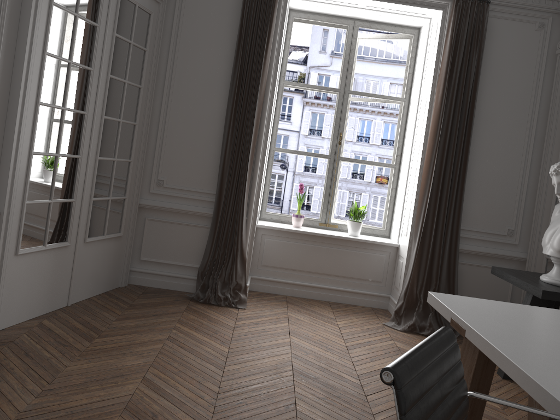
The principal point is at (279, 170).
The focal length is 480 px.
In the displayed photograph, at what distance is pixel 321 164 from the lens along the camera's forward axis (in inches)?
322

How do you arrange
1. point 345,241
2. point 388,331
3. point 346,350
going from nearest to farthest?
point 346,350, point 388,331, point 345,241

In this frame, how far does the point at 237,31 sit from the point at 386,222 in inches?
101

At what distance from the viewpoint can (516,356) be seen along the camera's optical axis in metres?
1.79

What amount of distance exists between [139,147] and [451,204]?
2927mm

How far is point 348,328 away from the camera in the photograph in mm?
4207

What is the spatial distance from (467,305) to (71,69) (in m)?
2.99

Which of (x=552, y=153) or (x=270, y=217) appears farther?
(x=270, y=217)

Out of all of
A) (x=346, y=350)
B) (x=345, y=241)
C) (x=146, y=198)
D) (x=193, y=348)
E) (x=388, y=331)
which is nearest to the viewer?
(x=193, y=348)

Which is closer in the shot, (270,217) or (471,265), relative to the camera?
(471,265)

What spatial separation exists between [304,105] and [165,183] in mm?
4029

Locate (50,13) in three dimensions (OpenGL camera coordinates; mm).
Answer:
(-1506, 1027, -3165)

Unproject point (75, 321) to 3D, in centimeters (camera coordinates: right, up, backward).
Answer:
(-147, -109, -349)

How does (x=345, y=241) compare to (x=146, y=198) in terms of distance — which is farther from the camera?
(x=345, y=241)

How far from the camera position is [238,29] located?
4.54 meters

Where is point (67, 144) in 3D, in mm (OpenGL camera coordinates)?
(-1547, 190, -3520)

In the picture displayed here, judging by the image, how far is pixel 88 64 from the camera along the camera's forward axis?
3620mm

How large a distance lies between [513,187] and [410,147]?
1040mm

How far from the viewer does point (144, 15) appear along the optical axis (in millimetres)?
4229

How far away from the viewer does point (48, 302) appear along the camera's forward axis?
3555 millimetres

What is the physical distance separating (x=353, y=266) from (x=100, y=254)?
247 cm

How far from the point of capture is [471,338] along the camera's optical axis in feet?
6.83

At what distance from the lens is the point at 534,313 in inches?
98.8
